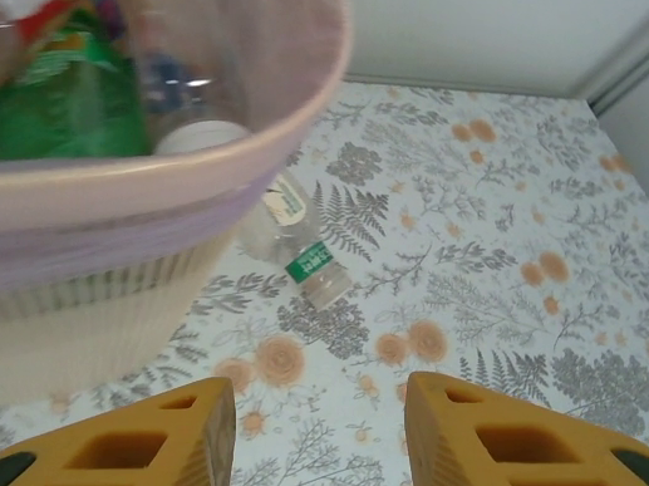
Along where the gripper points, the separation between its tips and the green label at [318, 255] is 11.6 inches.
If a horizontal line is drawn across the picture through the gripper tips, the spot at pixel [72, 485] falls below it.
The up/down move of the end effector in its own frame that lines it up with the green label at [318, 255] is 5.5 inches down.
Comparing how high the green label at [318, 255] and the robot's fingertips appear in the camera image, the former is higher.
